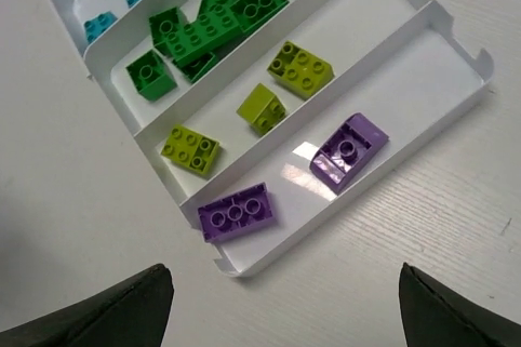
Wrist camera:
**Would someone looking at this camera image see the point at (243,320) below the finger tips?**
Yes.

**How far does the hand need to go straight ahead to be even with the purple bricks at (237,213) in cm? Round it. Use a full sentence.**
Projected onto the approach axis, the distance from the fingertips to the purple bricks at (237,213) comes to 16 cm.

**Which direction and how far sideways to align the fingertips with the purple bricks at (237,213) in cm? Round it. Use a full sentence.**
The lateral move that lines the hand up with the purple bricks at (237,213) is 5 cm to the left.

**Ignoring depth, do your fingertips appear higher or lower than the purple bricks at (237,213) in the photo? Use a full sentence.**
In the photo, the fingertips appear lower than the purple bricks at (237,213).

